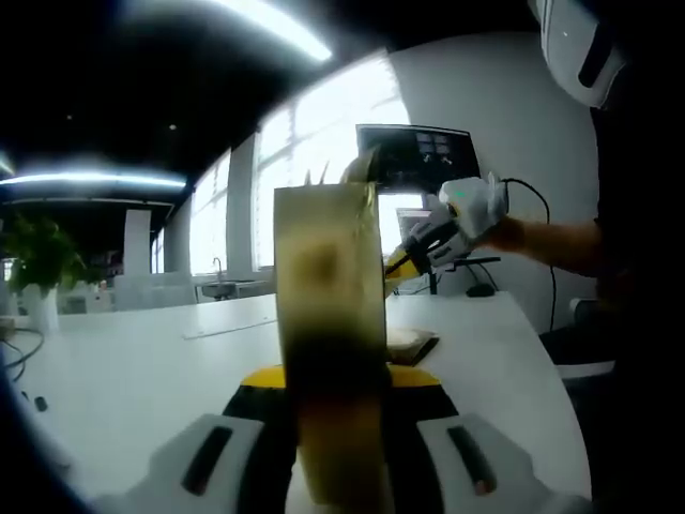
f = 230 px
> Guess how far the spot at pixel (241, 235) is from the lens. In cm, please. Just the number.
243.8
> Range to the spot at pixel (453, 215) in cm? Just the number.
26.5
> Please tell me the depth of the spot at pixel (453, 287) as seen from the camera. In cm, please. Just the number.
116.7
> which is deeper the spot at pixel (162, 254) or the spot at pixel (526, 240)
spot at pixel (162, 254)
